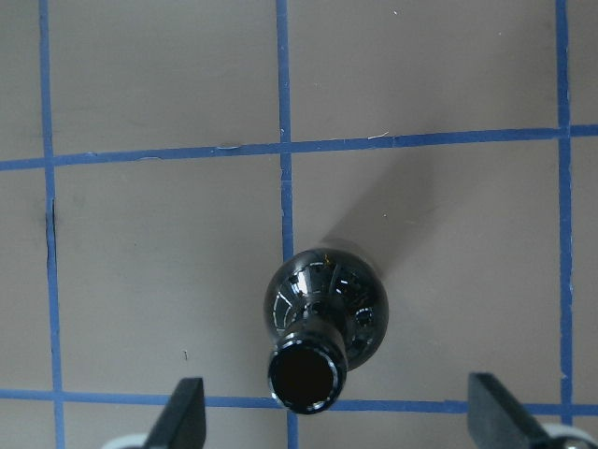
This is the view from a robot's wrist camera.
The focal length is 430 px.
**Question:** Camera-to-point [508, 142] range (millimeters)?
**Answer:** It's roughly 373 millimetres from the lens.

**Question:** How far is point [49, 413] located from point [165, 17] (millimeters)?
**Answer:** Close to 414 millimetres.

**Question:** For point [49, 413] and point [356, 345], whose distance to the camera is larger?
**Answer:** Point [49, 413], by depth.

**Question:** Camera-wise, point [546, 355] or point [22, 421], which is closer?
**Answer:** Point [546, 355] sits closer.

